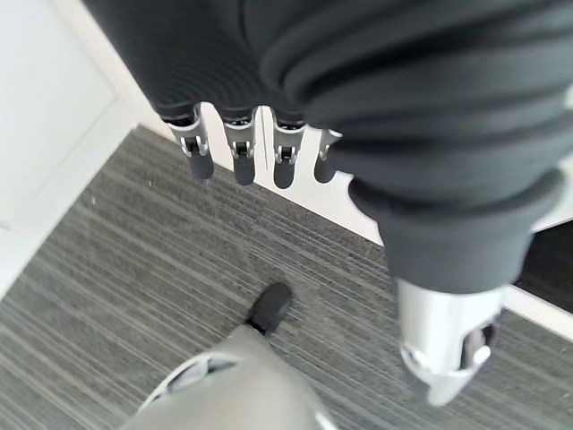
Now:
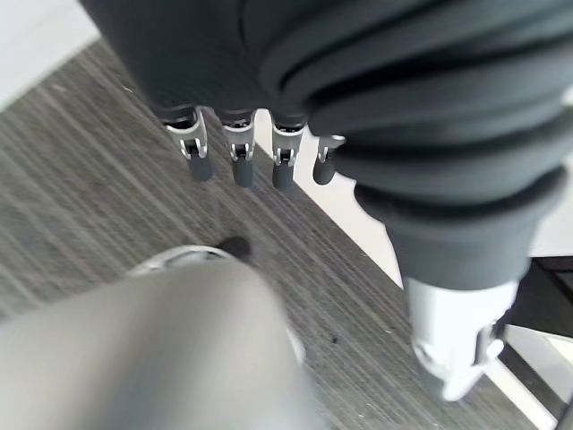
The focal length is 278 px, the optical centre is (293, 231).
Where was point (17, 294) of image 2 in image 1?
[89, 399]
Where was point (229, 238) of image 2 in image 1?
[269, 287]
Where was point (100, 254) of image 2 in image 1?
[155, 339]
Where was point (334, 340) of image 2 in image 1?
hidden
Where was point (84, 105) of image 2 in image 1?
[115, 208]
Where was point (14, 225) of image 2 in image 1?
[76, 333]
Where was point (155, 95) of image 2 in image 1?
on the gripper
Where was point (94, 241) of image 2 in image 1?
[147, 327]
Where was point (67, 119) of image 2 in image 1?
[104, 225]
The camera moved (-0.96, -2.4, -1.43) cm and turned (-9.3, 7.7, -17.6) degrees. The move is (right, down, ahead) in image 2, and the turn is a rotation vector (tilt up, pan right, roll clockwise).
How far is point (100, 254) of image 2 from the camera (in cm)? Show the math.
In image 1: (155, 339)
Lens distortion: small
Corrected for the turn = (155, 339) rotated by (9.3, -7.7, 17.6) degrees = (90, 243)
Parallax in y = 243 − 254 = -11 px
Pixels from centre = 243 − 231 = 12 px
Depth = (focal length × move down − pixels from centre × move ahead) / parallax = (278 × (-2.4) − 12 × (-1.43)) / (-11) = (-667.2 − (-17.16)) / (-11) = -650.04 / (-11) = 59.1 cm
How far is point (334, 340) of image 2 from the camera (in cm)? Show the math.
In image 1: hidden, so can't triangulate
Estimated depth ≈ 65.4 cm
